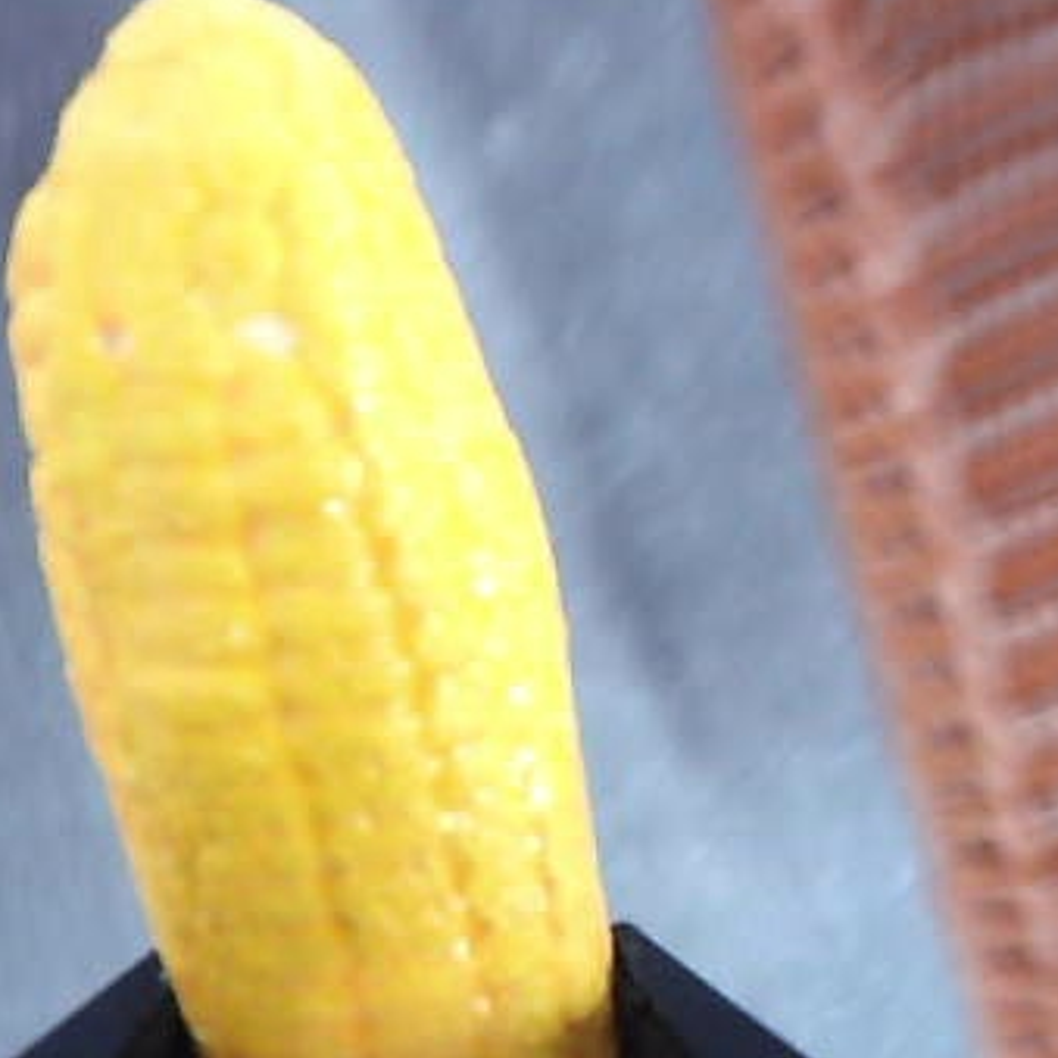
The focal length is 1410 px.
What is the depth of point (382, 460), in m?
0.147
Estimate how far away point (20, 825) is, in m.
0.393
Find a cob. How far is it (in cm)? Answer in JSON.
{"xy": [326, 722], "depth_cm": 15.1}
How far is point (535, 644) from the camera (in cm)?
15.7
